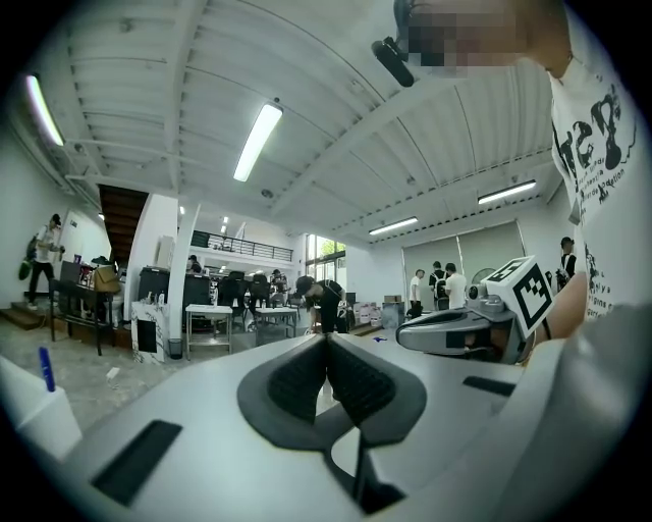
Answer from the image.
Operator: Pick the farther one: the spot at 371,177 or the spot at 394,157.
Robot: spot at 371,177
Operator: Checking: how far is the spot at 228,316 from my camera right now in metres?
Robot: 2.35
Operator: Of the spot at 360,236 and the spot at 237,167, which lies nearer to the camera?
Robot: spot at 237,167
